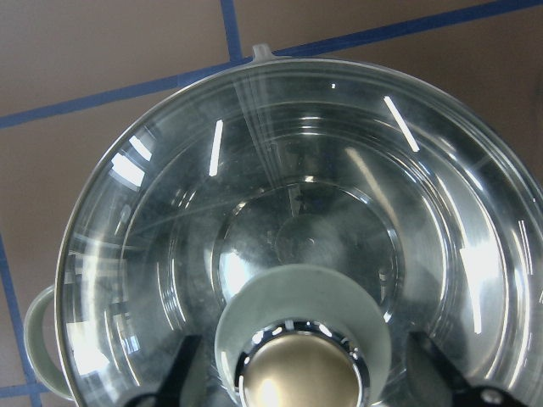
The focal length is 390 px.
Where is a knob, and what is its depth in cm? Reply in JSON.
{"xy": [305, 373], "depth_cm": 12.5}
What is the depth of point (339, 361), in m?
0.125
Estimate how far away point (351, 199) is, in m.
0.269
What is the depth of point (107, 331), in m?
0.211
